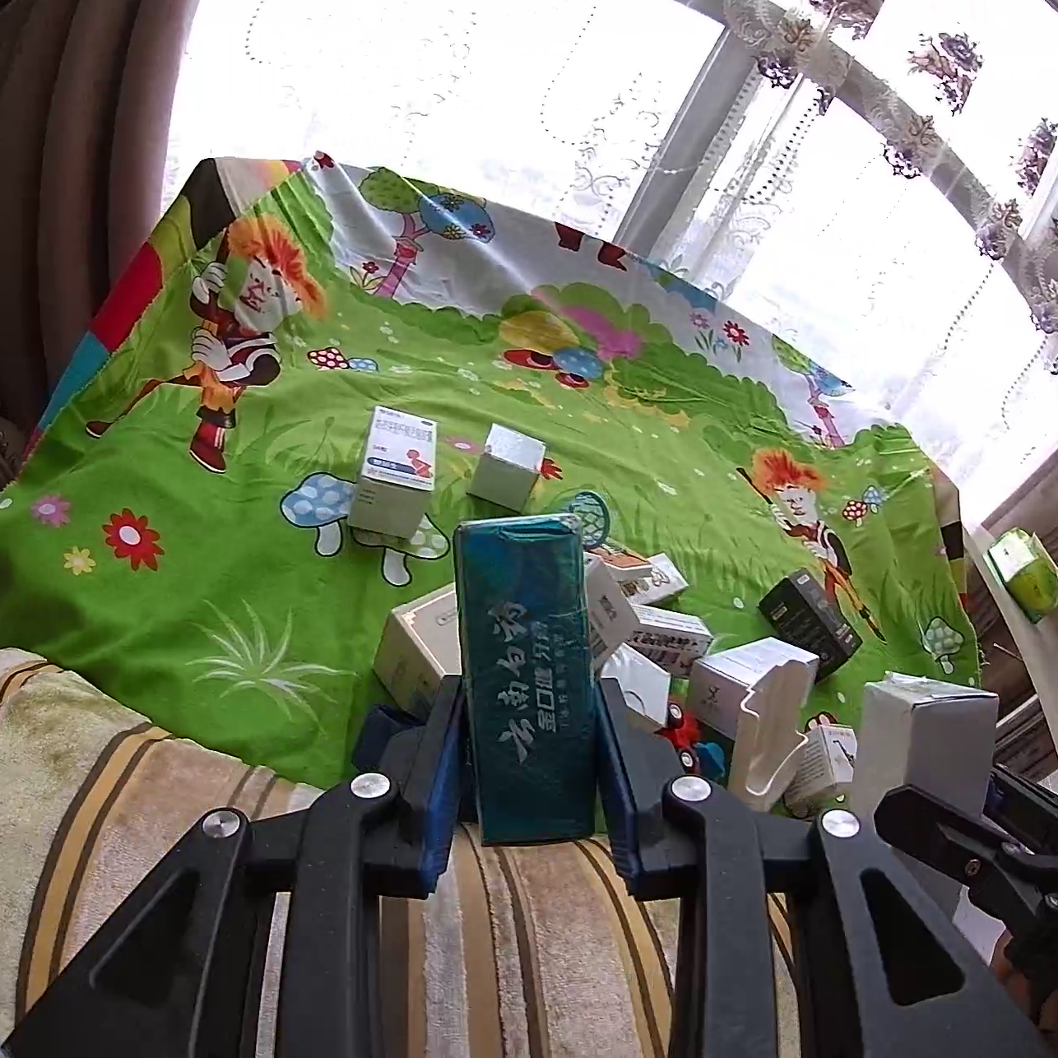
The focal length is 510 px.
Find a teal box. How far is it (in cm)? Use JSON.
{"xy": [519, 569], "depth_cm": 10.5}
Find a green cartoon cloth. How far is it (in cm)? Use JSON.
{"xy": [172, 547], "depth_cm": 20.9}
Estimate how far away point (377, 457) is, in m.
0.261
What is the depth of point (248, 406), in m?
0.289
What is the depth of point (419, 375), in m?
0.412
